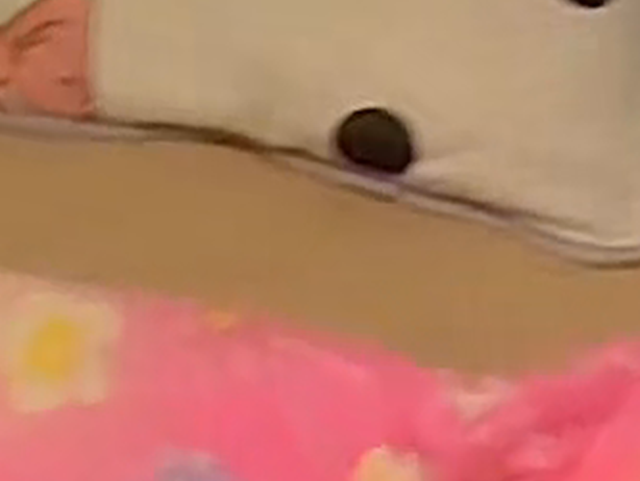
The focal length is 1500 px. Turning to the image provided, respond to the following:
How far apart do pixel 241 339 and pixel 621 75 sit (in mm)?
374

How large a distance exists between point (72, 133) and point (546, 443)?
421 millimetres

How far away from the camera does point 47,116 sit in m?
0.982

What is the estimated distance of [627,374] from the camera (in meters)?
0.702

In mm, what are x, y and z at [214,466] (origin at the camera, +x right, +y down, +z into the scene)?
(-46, 98, 665)

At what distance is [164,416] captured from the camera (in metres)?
0.686

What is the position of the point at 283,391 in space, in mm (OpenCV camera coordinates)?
(-17, 69, 702)

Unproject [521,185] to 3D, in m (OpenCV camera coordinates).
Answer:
(0.126, -0.035, 0.945)

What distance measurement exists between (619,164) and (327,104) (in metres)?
0.186

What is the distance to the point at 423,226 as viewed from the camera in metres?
0.959

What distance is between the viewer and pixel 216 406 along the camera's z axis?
0.694 metres

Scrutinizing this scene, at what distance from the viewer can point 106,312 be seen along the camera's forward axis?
705 mm

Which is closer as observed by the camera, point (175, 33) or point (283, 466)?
point (283, 466)

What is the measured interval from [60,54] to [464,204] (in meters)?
0.276

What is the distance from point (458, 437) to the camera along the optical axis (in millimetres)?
701

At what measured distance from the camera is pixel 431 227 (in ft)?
3.146

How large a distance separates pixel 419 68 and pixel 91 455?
380mm

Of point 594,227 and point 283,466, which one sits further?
point 594,227

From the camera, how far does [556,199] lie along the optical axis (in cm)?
94.4

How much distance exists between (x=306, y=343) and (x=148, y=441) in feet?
0.303
